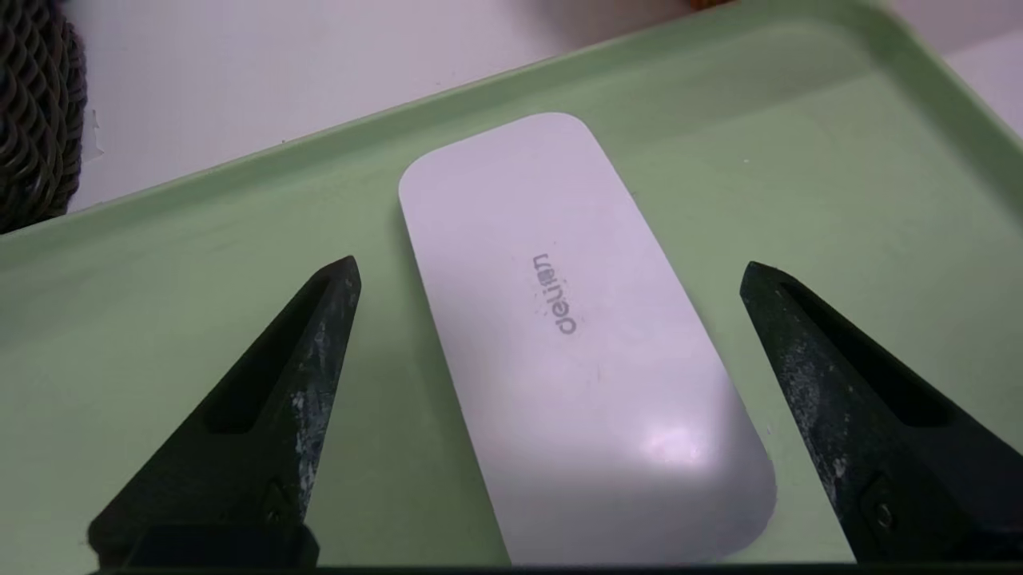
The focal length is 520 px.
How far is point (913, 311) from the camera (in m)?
0.145
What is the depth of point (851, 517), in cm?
8.4
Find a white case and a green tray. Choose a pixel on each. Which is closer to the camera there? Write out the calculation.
White case: pixel (559, 343), depth ~ 12.1 cm
Green tray: pixel (800, 184), depth ~ 16.7 cm
Comparison: 12.1 < 16.7
Closer: white case
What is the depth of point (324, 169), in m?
0.193
